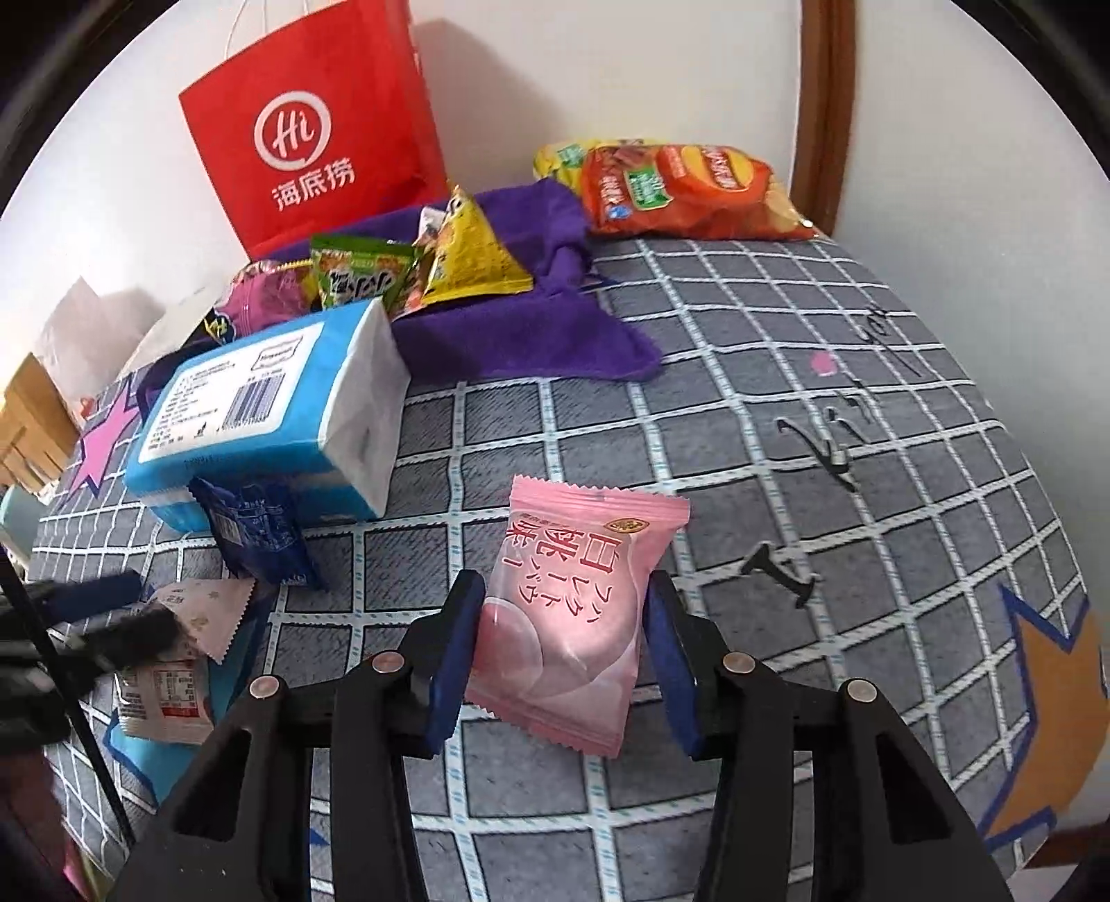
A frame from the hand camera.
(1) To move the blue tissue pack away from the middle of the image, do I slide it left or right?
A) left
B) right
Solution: A
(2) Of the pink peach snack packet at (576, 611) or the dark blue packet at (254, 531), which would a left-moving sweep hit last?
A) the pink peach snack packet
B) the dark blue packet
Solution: B
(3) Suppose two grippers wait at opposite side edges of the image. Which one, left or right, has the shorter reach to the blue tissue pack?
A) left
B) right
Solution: A
